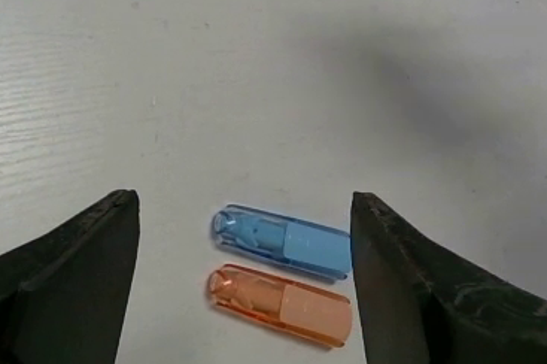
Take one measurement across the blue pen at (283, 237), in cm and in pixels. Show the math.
True span ≈ 2.5 cm
Endpoints: (277, 264), (289, 216)
Apparent span = √((289 - 277)² + (264 - 216)²) = 49 px
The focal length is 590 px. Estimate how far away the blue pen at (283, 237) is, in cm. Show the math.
Distance = focal length × true span / apparent span = 590 × 2.5 / 49 = 30.1 cm
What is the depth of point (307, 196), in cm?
32.9
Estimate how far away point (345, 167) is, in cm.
35.1
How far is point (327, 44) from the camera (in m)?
0.367
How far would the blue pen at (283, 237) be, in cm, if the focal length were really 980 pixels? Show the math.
Distance = focal length × true span / apparent span = 980 × 2.5 / 49 = 50.0 cm
